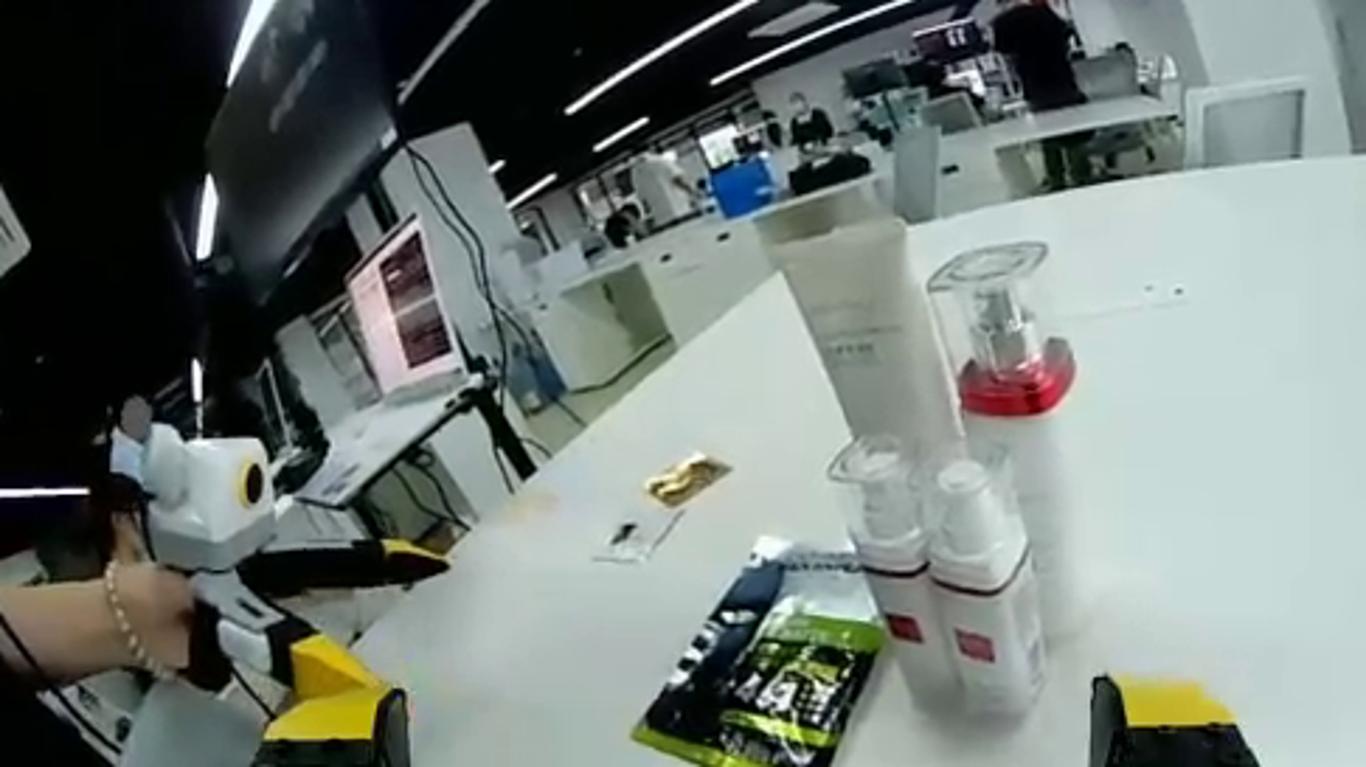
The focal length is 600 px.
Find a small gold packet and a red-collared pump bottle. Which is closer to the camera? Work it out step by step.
Small gold packet: pixel (687, 479), depth ≈ 53.6 cm
Red-collared pump bottle: pixel (1013, 372), depth ≈ 18.3 cm
Comparison: 18.3 < 53.6
Answer: red-collared pump bottle
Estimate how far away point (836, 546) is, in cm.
36.2
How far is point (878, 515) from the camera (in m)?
0.20
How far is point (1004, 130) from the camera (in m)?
2.41
